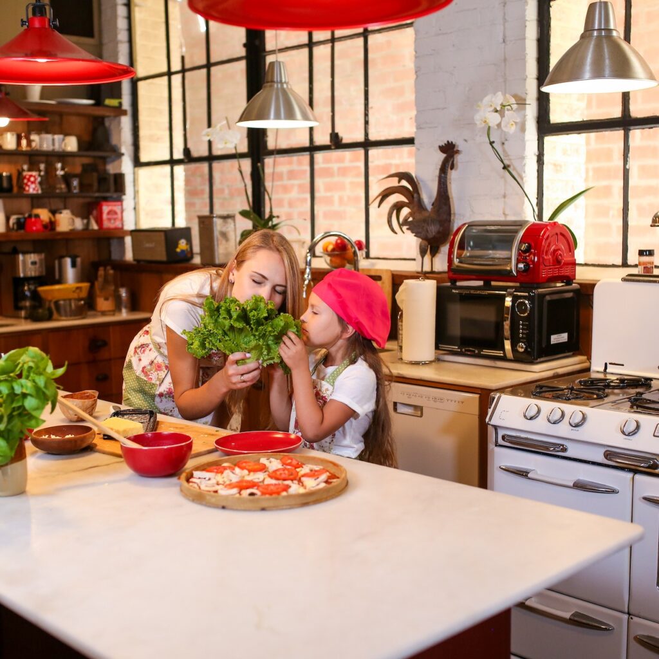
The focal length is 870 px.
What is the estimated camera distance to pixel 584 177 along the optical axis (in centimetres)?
376

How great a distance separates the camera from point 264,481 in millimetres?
1785

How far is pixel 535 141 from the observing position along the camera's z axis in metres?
3.75

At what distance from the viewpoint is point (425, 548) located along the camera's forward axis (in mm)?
1477

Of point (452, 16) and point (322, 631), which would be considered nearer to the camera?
point (322, 631)

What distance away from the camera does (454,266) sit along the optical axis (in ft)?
11.7

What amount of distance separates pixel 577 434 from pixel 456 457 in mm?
648

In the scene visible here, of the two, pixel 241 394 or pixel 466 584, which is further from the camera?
pixel 241 394

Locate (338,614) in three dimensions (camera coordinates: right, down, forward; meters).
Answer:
(0.01, 0.40, 1.22)

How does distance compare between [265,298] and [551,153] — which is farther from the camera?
[551,153]

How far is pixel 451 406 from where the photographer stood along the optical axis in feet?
10.4

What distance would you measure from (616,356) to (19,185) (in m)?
3.92

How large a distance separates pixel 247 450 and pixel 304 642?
0.96 m

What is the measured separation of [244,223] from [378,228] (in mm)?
1080

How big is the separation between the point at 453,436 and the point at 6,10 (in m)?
4.06

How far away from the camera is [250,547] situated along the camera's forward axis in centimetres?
149

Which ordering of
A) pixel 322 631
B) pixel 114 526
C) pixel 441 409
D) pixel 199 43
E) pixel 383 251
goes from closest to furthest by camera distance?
pixel 322 631 < pixel 114 526 < pixel 441 409 < pixel 383 251 < pixel 199 43

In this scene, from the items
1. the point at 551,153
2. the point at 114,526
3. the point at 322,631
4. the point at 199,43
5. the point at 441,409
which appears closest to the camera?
the point at 322,631

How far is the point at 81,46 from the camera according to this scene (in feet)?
19.3

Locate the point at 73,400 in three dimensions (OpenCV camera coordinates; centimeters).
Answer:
(-73, 20, 246)

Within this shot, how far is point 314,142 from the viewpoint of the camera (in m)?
4.86

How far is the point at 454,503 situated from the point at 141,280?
4.41 m

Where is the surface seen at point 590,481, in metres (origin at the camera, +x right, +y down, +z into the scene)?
(0.78, 0.45, 2.60)
